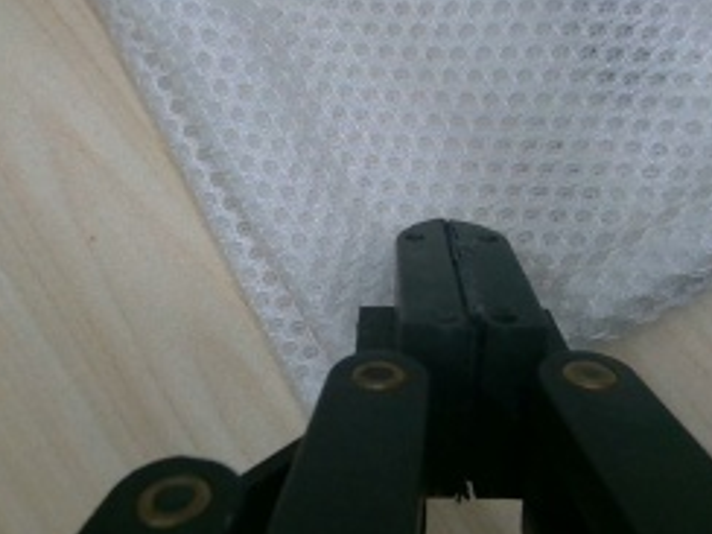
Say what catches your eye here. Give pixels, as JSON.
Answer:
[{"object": "mesh cloth", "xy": [532, 74]}]

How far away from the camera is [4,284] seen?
12.0 cm

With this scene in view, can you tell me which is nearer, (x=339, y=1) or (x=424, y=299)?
(x=424, y=299)

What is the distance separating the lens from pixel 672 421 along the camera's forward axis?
2.34 inches

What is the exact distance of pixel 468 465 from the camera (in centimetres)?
7.5

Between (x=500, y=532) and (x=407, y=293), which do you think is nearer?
(x=407, y=293)

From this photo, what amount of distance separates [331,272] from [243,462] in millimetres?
41

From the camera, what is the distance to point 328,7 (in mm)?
100

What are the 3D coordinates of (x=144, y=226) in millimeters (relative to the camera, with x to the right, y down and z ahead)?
(-38, -8, 118)

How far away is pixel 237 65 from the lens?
9.9 cm

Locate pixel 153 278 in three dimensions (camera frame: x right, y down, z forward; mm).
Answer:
(-37, 2, 117)

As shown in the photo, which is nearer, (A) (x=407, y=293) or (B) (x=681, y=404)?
(A) (x=407, y=293)

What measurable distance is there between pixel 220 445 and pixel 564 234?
0.228 ft

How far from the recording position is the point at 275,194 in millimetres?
98

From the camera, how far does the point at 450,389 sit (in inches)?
2.90

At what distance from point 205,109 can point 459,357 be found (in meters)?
0.056

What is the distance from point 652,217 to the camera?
0.302 ft

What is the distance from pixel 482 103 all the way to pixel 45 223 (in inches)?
3.24
